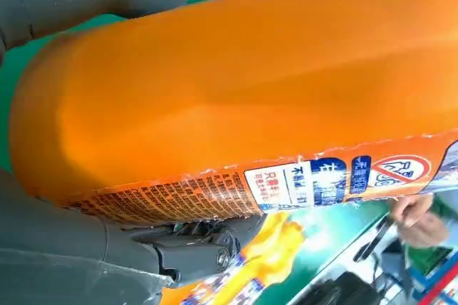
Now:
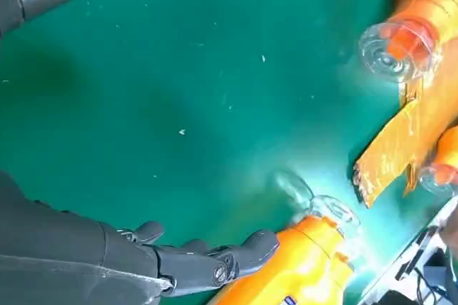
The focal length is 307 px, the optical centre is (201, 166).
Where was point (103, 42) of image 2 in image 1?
out of view
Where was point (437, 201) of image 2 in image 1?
hidden
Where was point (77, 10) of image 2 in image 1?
out of view
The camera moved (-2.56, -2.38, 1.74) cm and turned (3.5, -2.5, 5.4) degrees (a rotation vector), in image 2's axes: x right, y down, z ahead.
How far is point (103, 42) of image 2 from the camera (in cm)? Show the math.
Match in image 1: out of view, so can't triangulate
Depth by eye ≈ 16.9 cm
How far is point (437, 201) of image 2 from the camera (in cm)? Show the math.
Match in image 1: hidden, so can't triangulate
Depth by eye ≈ 68.5 cm
